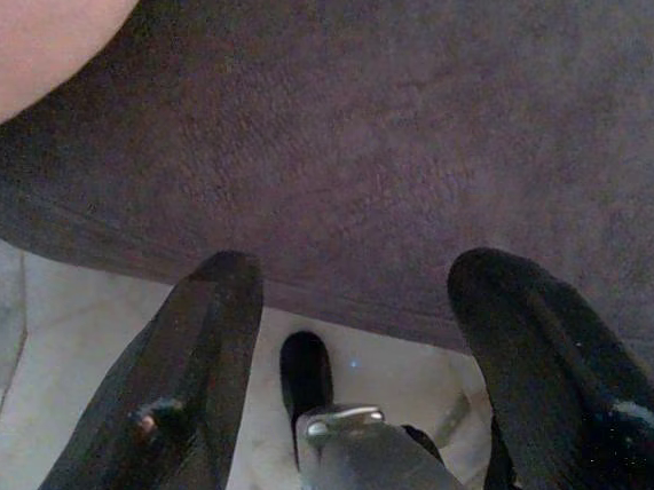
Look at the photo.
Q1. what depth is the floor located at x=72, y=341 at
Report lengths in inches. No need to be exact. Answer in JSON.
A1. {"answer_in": 26}

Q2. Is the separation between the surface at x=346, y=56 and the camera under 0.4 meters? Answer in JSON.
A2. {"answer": true}

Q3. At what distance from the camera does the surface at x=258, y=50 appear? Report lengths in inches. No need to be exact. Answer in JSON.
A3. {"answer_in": 9}

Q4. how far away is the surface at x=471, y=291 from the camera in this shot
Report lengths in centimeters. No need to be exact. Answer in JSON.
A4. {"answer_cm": 9}

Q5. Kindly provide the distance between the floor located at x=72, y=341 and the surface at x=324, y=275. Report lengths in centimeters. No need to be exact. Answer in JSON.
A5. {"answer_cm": 54}

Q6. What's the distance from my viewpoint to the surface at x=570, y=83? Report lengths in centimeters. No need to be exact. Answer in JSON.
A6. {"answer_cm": 24}

